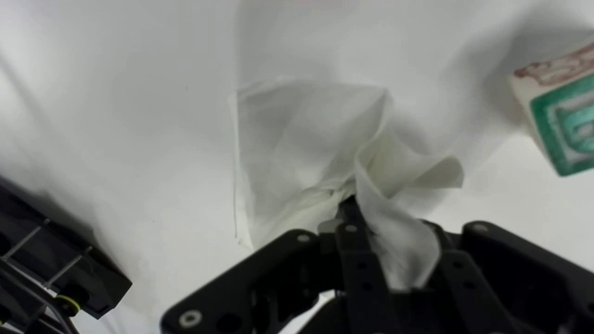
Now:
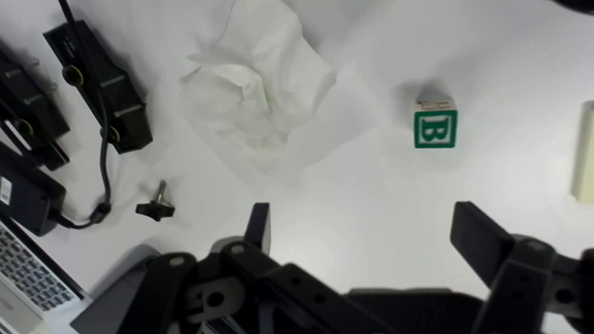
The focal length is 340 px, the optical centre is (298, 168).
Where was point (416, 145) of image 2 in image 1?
[559, 171]
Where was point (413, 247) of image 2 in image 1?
out of view
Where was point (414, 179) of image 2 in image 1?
[563, 220]
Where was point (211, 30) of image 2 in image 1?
[114, 113]
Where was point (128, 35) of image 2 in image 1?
[32, 166]
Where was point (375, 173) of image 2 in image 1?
hidden
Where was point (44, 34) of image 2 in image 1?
out of view
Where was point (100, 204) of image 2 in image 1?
out of view
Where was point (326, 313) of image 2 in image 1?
on the gripper
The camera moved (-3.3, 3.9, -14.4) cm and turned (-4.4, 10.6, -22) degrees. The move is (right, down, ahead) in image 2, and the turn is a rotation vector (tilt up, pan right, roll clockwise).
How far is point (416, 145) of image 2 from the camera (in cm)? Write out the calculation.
Match in image 1: (559, 171)
Lens distortion: small
Without the rotation = (559, 171) rotated by (4.4, -10.6, 22) degrees = (458, 222)
Shift in y = 222 - 145 = 77 px
Pixels from centre = 222 - 168 = 54 px
Depth = (focal length * move down - pixels from centre * move ahead) / shift = (340 * 3.9 - 54 * (-14.4)) / 77 = (1326 - (-777.6)) / 77 = 2103.6 / 77 = 27.3 cm
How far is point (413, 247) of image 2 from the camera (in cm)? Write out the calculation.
Match in image 1: out of view, so can't triangulate
Depth ≈ 36.2 cm
